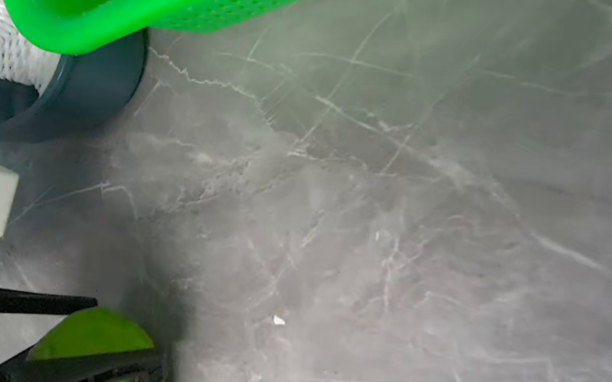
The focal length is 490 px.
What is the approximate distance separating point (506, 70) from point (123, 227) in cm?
22.1

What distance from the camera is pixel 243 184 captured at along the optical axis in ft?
0.839

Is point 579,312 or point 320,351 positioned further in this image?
point 320,351

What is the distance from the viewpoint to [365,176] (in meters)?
0.227

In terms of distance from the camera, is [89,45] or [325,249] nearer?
[89,45]

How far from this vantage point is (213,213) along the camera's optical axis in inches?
10.40

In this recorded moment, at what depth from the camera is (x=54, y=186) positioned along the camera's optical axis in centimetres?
33.3

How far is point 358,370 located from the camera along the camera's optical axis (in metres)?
0.224

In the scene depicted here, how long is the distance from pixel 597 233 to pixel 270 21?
0.164 meters

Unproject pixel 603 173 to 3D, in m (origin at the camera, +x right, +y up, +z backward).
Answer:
(0.099, 0.006, -0.191)

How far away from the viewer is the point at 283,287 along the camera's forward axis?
0.796ft

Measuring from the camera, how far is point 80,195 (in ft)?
1.042

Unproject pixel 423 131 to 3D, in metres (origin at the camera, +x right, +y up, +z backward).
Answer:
(0.047, 0.024, -0.217)

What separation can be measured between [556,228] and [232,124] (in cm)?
15.0

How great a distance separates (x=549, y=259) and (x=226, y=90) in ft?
0.535

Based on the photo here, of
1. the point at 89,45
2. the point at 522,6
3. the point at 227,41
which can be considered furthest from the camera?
the point at 227,41

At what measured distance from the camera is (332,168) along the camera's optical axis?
23.5 centimetres

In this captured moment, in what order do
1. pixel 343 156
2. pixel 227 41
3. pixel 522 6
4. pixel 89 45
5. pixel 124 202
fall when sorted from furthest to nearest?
1. pixel 124 202
2. pixel 227 41
3. pixel 343 156
4. pixel 522 6
5. pixel 89 45

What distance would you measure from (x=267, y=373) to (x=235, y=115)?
12.4cm

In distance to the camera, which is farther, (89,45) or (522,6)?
(522,6)

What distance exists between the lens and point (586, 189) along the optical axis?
19.2 centimetres

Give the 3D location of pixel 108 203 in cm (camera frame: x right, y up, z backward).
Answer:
(-12.9, -0.8, -30.3)
